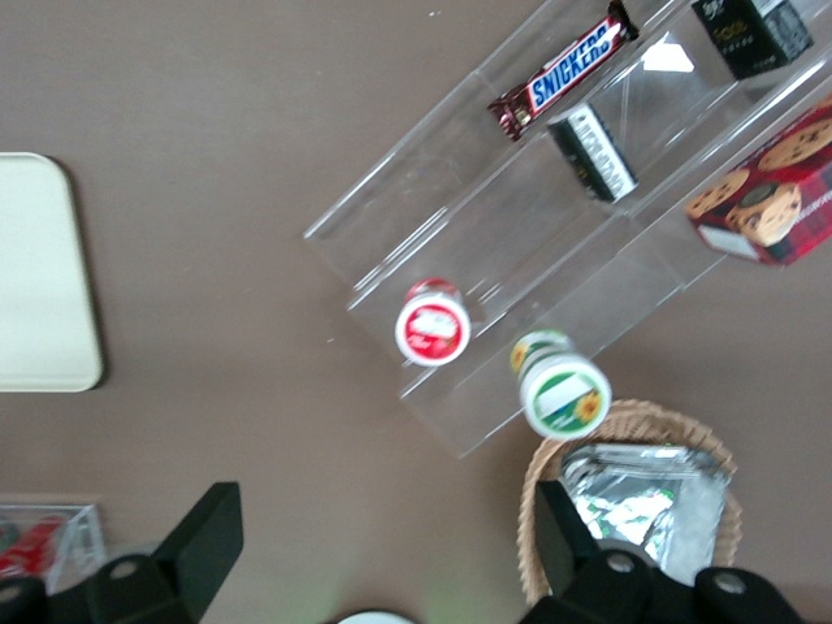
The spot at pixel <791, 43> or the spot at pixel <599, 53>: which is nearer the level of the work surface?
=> The spot at pixel <599, 53>.
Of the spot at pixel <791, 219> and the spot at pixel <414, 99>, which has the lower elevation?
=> The spot at pixel <414, 99>.
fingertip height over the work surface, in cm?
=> 39.8 centimetres.
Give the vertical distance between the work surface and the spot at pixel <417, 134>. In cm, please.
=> 0.0 centimetres.
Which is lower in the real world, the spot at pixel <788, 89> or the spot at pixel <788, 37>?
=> The spot at pixel <788, 89>.
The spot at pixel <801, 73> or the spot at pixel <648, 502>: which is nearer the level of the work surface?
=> The spot at pixel <648, 502>.
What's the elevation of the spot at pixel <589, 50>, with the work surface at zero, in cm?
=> 5.2 centimetres.
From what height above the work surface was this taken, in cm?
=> 53.3 centimetres.
